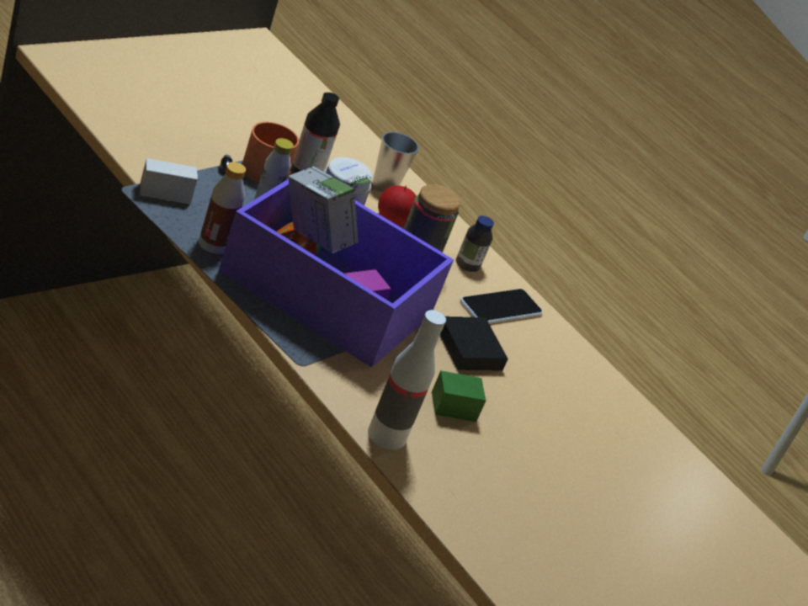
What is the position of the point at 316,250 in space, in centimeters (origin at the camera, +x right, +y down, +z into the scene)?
(-14.4, -8.6, 250.0)

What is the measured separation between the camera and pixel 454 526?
84.67 inches

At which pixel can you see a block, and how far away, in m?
(168,181), 2.533 m

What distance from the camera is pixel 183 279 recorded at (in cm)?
344.3

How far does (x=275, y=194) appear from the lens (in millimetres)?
2463

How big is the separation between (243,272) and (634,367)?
1.551 m

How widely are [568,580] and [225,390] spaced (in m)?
1.234

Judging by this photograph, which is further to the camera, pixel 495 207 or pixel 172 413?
pixel 495 207

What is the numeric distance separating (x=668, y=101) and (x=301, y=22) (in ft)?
4.099

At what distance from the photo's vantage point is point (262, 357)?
3313 millimetres

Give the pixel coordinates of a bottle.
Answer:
(275, 167)

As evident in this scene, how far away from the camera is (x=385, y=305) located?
2310 millimetres

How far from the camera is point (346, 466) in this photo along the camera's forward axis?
10.240 ft

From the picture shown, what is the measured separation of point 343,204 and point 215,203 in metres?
0.216

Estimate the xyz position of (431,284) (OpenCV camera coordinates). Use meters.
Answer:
(0.043, -0.030, 2.419)

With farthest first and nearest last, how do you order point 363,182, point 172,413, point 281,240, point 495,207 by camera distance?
point 495,207
point 172,413
point 363,182
point 281,240

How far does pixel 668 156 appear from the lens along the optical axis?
467.6 cm

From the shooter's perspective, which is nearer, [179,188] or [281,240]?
[281,240]

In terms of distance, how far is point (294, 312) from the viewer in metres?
2.405
